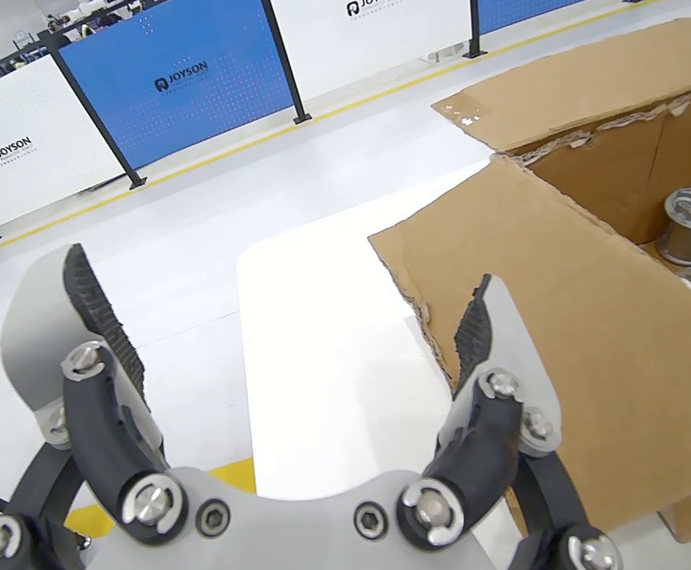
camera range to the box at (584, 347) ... 20 cm.
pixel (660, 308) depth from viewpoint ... 19 cm.
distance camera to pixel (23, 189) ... 235 cm.
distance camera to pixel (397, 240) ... 29 cm.
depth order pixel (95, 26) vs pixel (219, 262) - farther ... Pixel (95, 26).
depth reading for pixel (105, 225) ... 222 cm.
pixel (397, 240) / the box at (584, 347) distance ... 14 cm.
